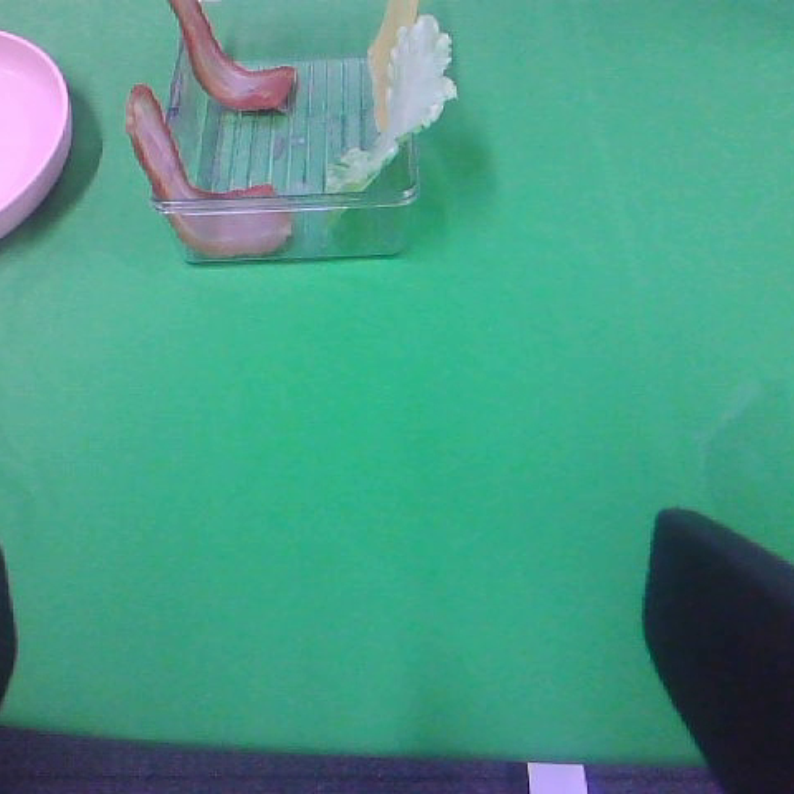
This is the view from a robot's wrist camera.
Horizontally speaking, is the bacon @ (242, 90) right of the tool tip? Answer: No.
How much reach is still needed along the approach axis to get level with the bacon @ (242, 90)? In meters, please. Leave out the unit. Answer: 0.431
